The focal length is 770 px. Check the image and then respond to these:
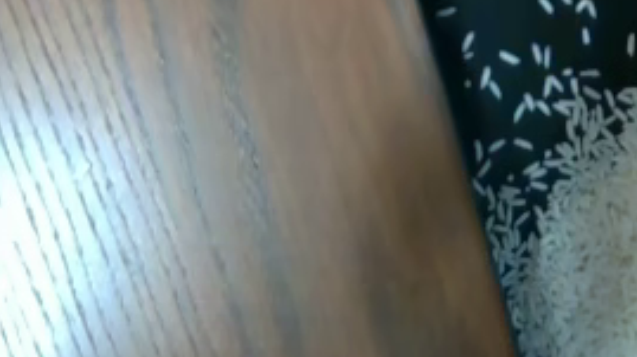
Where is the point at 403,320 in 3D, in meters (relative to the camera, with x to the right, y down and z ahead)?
(0.029, 0.048, 0.257)

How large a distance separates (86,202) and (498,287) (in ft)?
0.451

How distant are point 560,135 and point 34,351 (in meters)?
0.185

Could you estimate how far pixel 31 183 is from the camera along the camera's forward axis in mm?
248

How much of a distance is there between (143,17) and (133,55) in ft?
0.040

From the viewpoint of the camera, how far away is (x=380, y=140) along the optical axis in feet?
0.824

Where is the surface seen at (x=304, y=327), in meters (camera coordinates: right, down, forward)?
(-0.005, 0.050, 0.256)

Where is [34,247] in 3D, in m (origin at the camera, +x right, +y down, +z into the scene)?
(-0.091, 0.022, 0.250)

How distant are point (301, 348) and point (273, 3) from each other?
0.372 ft

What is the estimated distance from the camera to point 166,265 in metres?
0.252

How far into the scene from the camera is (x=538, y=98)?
0.817 ft

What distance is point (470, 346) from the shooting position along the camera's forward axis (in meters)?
0.259

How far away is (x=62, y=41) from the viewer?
244 millimetres

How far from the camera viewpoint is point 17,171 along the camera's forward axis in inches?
9.74

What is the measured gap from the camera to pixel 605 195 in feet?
0.830

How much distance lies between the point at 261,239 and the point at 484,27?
0.100m

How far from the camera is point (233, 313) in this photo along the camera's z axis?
25.5 cm

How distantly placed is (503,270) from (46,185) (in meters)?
0.151
